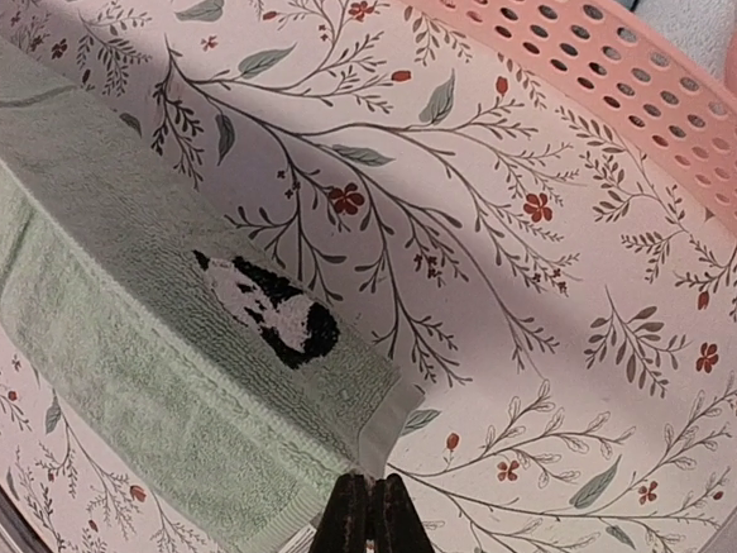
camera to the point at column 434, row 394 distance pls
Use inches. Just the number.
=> 7.6
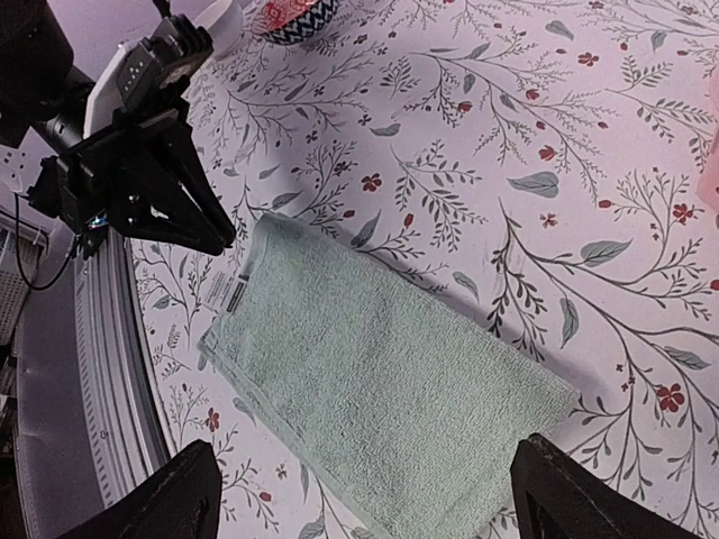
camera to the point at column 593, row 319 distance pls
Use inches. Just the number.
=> 7.1
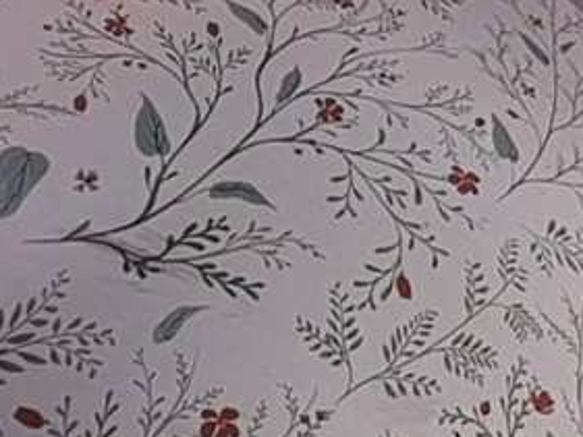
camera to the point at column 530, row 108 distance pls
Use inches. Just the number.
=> 15.8
